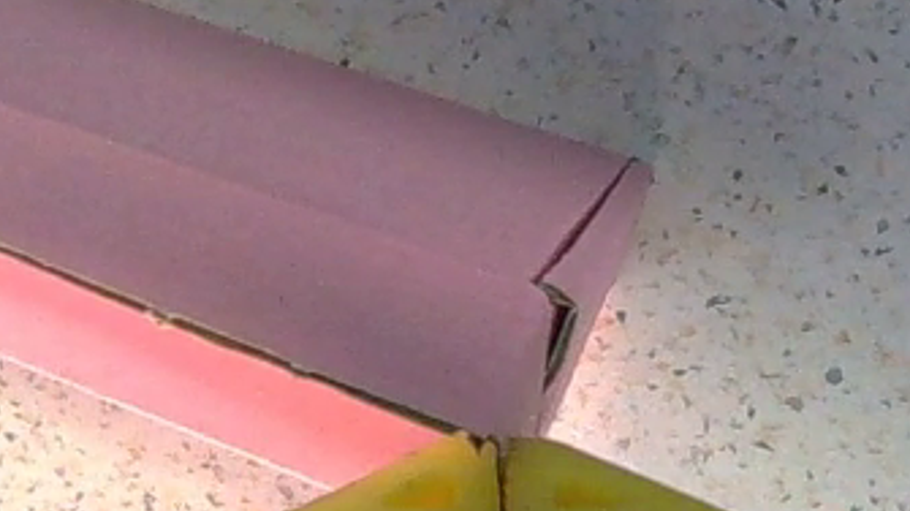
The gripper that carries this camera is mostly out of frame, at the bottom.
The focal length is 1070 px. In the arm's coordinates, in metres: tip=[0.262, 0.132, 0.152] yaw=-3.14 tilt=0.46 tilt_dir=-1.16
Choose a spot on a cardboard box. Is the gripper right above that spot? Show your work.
Cardboard box: pixel (319, 265)
Spot straight below the gripper: (630, 234)
Offset right in the picture ≈ -0.024 m
Offset up in the picture ≈ 0.016 m (measured parallel to the ground, though from here the point appears below the landing spot)
Picture right, in the arm's axes = (cos(yaw), sin(yaw)) = (cos(-3.14), sin(-3.14)) = (-1.000, -0.002)
Picture up, in the arm's axes = (-sin(yaw), cos(yaw)) = (0.002, -1.000)
Move = offset right · picture right + offset up · picture up = -0.024 · (-1.000, -0.002) + 0.016 · (0.002, -1.000) = (0.024, -0.016) m
Goal = tip + move = (0.262, 0.132) + (0.024, -0.016) = (0.286, 0.116) m
Distance to move = √(0.024² + (-0.016)²) = 0.029 m
Lined up (within 0.02 m)? 0.029 ≥ 0.02, so no
